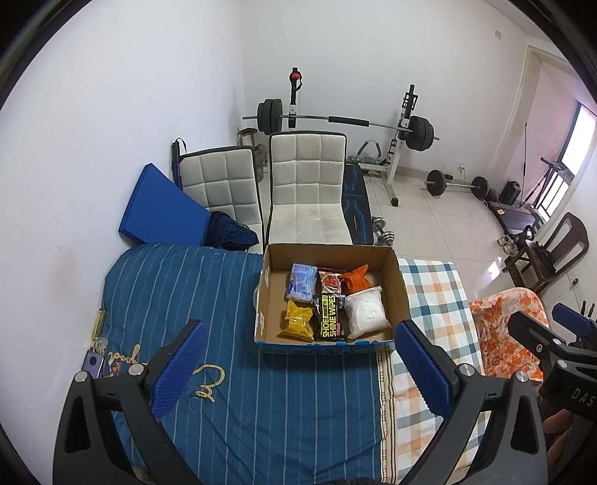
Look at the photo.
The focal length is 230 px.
Point to the striped bed cover, then give the depth in feet. (209, 299), 2 feet
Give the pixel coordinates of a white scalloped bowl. No white scalloped bowl in this image.
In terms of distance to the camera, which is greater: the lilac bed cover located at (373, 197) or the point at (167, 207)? Not in the image.
